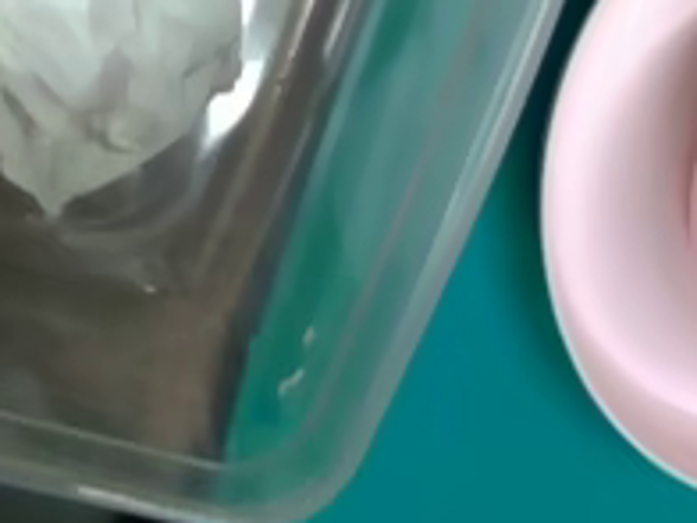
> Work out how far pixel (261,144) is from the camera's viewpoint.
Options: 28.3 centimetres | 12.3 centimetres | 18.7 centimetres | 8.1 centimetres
28.3 centimetres
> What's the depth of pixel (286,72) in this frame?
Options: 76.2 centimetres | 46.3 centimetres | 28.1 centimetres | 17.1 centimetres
28.1 centimetres
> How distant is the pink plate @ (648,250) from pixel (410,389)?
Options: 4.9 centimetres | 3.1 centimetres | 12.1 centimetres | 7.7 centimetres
7.7 centimetres
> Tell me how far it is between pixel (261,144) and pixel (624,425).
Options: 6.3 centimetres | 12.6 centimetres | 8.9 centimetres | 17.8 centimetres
12.6 centimetres
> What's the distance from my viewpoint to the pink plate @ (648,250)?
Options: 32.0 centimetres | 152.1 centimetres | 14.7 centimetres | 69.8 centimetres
32.0 centimetres
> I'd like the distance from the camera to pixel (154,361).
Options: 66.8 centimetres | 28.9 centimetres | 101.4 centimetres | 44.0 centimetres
28.9 centimetres
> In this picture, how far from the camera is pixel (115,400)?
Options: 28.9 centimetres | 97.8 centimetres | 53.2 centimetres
28.9 centimetres
